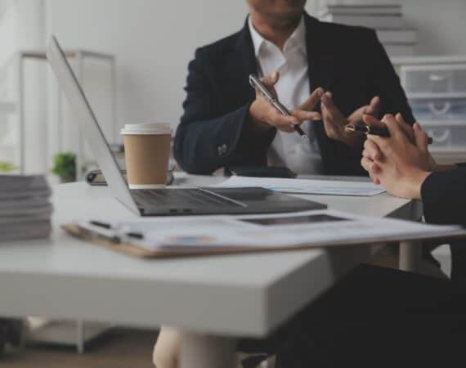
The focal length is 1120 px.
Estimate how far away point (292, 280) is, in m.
0.718
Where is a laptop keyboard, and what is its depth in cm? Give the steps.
Pixel: (181, 198)
Edges: (133, 195), (242, 206)
Span in pixels = √((242 - 133)² + (206 - 195)²) = 110 px
Physical span ≈ 10.2 cm
Depth = focal length × physical span / span in pixels = 1120 × 10.2 / 110 = 103.9 cm
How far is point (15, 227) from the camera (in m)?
0.833
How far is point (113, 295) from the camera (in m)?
0.708
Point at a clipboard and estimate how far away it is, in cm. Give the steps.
Pixel: (154, 253)
Edges: (60, 226), (283, 249)
Span in pixels = √((283 - 60)² + (249 - 226)²) = 224 px
Physical span ≈ 15.4 cm
Depth = focal length × physical span / span in pixels = 1120 × 15.4 / 224 = 77.0 cm
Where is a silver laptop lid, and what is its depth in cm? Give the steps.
Pixel: (89, 124)
Edges: (51, 36), (136, 213)
Span in pixels = √((136 - 51)² + (213 - 36)²) = 196 px
Physical span ≈ 17.7 cm
Depth = focal length × physical span / span in pixels = 1120 × 17.7 / 196 = 101.1 cm
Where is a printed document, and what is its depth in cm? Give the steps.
Pixel: (273, 232)
Edges: (80, 226), (463, 229)
Span in pixels = √((463 - 80)² + (229 - 226)²) = 383 px
Physical span ≈ 28.3 cm
Depth = focal length × physical span / span in pixels = 1120 × 28.3 / 383 = 82.8 cm
